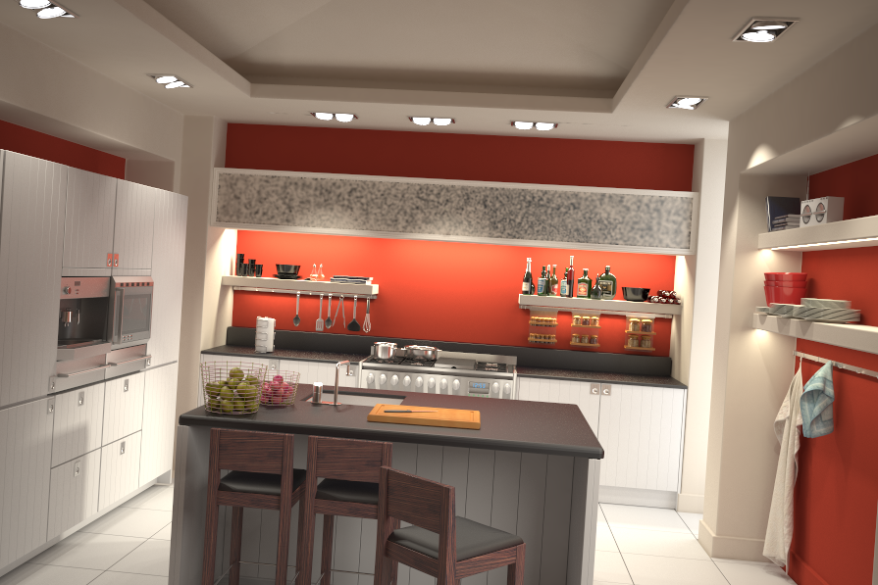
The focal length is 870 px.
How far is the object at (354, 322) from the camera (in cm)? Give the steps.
Edges: (356, 297), (348, 330)
True span ≈ 31.7 cm
Span in the image = √((356 - 348)² + (330 - 297)²) = 34 px
Depth = focal length × true span / span in the image = 870 × 31.7 / 34 = 811.1 cm
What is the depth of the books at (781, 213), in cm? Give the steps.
Edges: (783, 196), (783, 229)
True span ≈ 21.4 cm
Span in the image = 229 - 196 = 33 px
Depth = focal length × true span / span in the image = 870 × 21.4 / 33 = 564.2 cm
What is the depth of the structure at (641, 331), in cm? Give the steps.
Edges: (639, 314), (639, 351)
True span ≈ 33.6 cm
Span in the image = 351 - 314 = 37 px
Depth = focal length × true span / span in the image = 870 × 33.6 / 37 = 790.1 cm
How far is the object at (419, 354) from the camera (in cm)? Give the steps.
Edges: (396, 352), (438, 353)
True span ≈ 36.6 cm
Span in the image = √((438 - 396)² + (353 - 352)²) = 42 px
Depth = focal length × true span / span in the image = 870 × 36.6 / 42 = 758.1 cm
